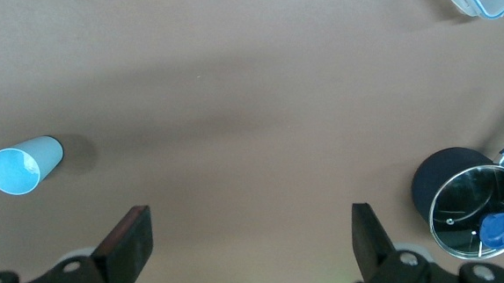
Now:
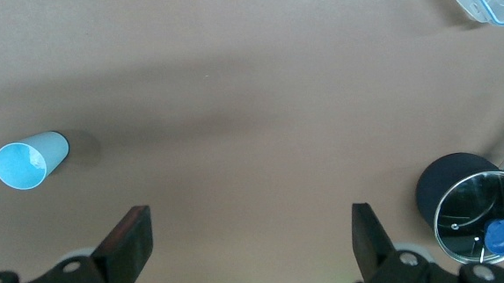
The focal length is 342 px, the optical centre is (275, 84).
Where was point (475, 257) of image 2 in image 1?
[472, 252]
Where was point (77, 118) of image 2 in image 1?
[71, 122]
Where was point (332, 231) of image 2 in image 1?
[328, 229]
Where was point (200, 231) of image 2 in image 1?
[196, 232]
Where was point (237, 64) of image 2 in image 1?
[228, 64]
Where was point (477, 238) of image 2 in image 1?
[474, 233]
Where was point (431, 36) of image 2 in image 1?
[422, 31]
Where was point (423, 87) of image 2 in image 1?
[416, 82]
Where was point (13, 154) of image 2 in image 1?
[7, 159]
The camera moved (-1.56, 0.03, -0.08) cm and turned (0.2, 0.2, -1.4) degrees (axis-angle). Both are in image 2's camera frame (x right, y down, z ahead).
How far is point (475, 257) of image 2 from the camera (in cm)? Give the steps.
In image 1: (472, 252)
Lens distortion: small
Without the rotation = (472, 252) rotated by (-0.2, -0.2, 1.4) degrees = (467, 258)
Disparity in x = 467 − 475 = -8 px, too small to triangulate
Depth by eye ≈ 58.4 cm
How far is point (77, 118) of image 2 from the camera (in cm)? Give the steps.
In image 1: (71, 122)
Lens distortion: small
Without the rotation = (71, 122) rotated by (-0.2, -0.2, 1.4) degrees = (68, 118)
Disparity in x = 68 − 77 = -9 px, too small to triangulate
Depth by eye ≈ 58.9 cm
